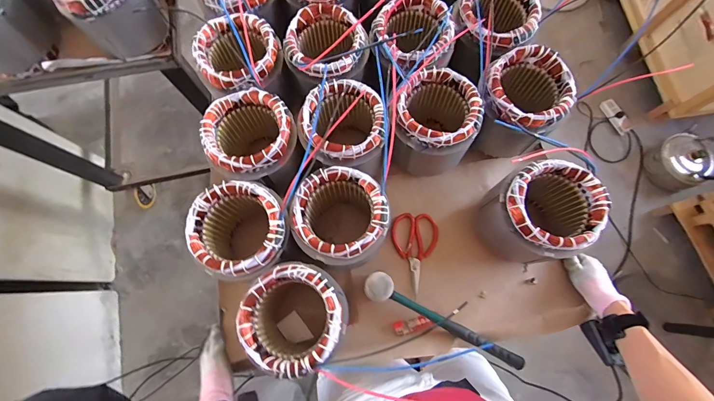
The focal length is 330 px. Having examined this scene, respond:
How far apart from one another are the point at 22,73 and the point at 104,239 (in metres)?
0.829

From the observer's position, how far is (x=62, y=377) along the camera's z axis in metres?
1.017

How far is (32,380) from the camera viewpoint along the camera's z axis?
0.932 m

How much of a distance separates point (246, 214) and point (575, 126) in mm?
1556

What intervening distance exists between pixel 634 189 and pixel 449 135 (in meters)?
1.406

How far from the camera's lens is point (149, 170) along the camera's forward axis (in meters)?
1.378

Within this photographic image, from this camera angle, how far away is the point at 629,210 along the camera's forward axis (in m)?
1.445

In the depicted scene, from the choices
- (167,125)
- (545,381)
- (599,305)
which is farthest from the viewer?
(167,125)

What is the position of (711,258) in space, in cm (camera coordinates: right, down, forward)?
(141.3, 23.2, 130.9)

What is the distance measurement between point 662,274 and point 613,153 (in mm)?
571

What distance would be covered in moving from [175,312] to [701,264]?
2.160m

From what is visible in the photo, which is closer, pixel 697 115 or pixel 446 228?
pixel 446 228

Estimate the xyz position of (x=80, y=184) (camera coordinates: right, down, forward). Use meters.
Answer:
(-1.054, -0.060, 1.253)

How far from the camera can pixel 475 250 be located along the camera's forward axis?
2.004 feet

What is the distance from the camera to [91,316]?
1.166 meters

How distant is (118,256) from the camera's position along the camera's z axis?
4.473 feet

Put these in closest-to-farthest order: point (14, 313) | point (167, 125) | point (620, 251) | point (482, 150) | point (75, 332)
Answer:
point (482, 150)
point (14, 313)
point (75, 332)
point (620, 251)
point (167, 125)

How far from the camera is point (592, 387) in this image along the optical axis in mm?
1168

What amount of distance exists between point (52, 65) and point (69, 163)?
1.854ft

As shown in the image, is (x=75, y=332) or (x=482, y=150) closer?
(x=482, y=150)

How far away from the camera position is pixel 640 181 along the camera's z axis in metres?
1.434

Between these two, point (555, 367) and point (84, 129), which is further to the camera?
point (84, 129)

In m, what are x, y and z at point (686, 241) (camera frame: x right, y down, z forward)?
(1.367, 0.169, 1.362)
